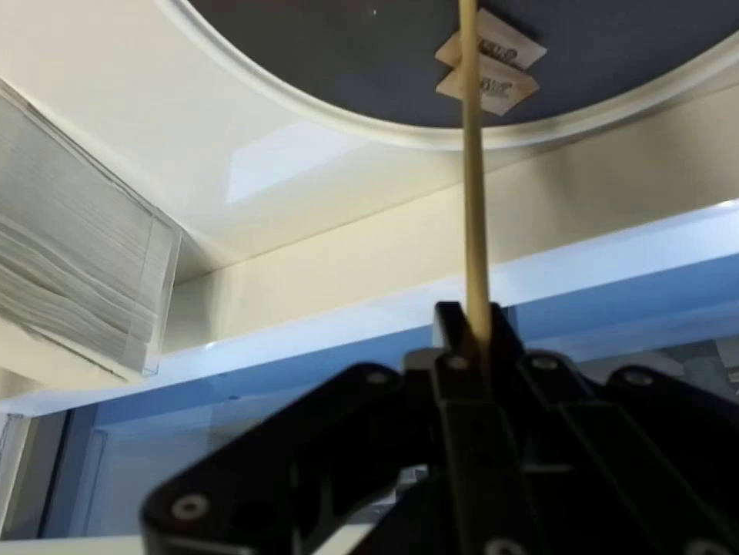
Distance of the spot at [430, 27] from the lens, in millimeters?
Roughly 380 millimeters.
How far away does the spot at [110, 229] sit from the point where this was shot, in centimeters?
The camera is 55.6 centimeters from the spot at [110, 229].
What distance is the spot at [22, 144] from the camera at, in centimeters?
Around 46.9 centimeters.
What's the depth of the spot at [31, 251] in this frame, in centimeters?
46.3 centimeters from the camera.
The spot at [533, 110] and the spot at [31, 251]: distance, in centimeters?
About 42.3 centimeters.
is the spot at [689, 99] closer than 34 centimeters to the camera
No
